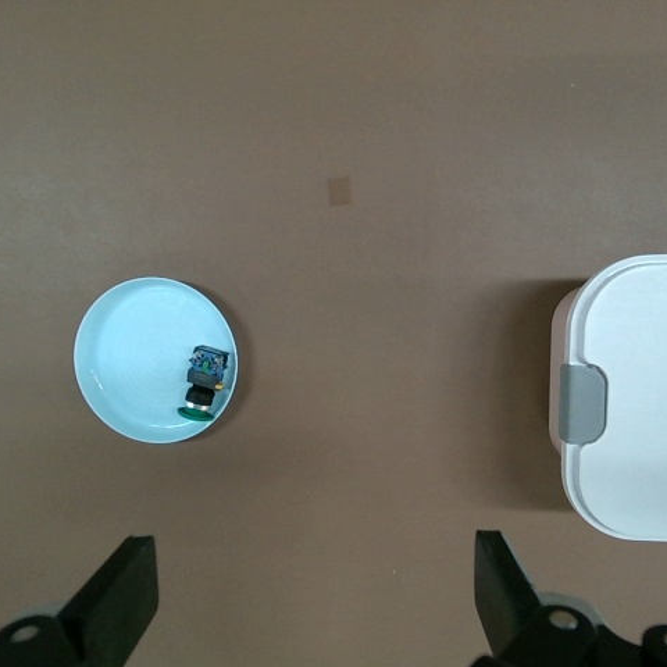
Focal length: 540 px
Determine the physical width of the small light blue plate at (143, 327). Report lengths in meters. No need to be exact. Somewhere near 0.18 meters.
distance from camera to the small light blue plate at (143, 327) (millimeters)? 603 millimeters, roughly.
